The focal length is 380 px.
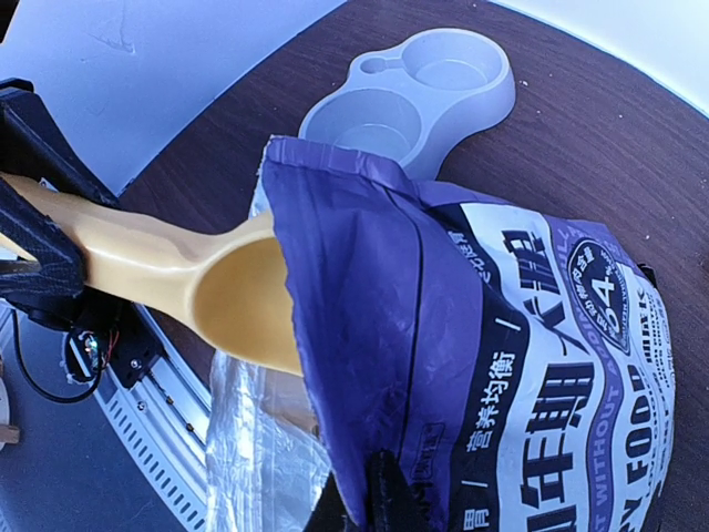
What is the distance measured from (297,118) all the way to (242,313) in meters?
0.401

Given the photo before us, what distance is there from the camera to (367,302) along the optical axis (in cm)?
9.6

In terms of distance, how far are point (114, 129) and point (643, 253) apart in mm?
697

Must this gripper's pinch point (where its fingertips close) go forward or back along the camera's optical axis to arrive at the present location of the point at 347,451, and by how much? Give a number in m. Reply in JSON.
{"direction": "back", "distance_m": 0.018}

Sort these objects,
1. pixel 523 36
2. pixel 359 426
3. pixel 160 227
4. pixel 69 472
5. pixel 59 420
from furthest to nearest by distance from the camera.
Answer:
pixel 523 36 > pixel 59 420 > pixel 69 472 > pixel 160 227 > pixel 359 426

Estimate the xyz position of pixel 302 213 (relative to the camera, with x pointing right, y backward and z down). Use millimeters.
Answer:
(-15, -95, -13)

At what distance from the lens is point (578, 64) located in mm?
430

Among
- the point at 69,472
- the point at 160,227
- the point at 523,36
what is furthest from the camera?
the point at 523,36

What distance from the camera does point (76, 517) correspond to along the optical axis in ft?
0.968

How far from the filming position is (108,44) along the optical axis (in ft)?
1.207

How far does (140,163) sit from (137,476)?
1.432 feet

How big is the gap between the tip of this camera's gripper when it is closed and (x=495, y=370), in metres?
0.045

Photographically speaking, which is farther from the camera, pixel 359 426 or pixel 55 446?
pixel 55 446

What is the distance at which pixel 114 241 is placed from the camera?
0.311ft

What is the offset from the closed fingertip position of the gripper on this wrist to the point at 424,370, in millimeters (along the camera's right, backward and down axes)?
(16, -5, -26)

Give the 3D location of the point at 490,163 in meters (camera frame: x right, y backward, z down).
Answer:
(0.143, -0.388, -0.110)

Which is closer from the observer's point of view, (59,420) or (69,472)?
(69,472)

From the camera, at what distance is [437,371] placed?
0.319 ft

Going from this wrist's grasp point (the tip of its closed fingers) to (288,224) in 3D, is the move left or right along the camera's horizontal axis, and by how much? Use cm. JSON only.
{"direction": "left", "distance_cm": 1.9}

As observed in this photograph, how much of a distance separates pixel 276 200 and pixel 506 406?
0.090 metres

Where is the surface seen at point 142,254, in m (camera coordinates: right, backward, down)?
(-0.063, -0.096, -0.003)

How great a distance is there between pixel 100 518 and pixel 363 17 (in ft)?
2.652

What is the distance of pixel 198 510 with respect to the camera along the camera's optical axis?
0.293 m

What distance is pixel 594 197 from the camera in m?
0.352

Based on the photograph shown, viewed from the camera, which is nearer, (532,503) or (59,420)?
(532,503)

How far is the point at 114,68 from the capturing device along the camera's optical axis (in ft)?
1.296

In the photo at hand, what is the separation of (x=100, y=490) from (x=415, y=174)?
1.643 feet
